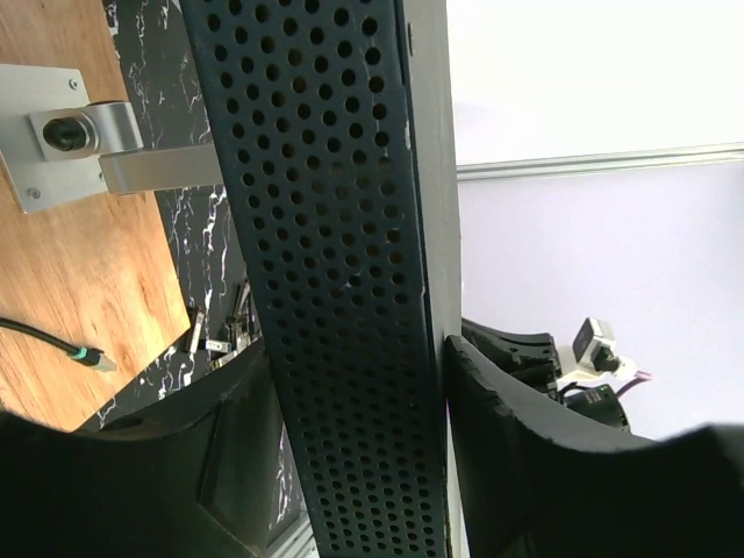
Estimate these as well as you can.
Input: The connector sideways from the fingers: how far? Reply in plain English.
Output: Roughly 0.229m to the left for the connector.
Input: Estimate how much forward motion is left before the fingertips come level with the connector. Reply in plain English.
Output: About 0.106m.
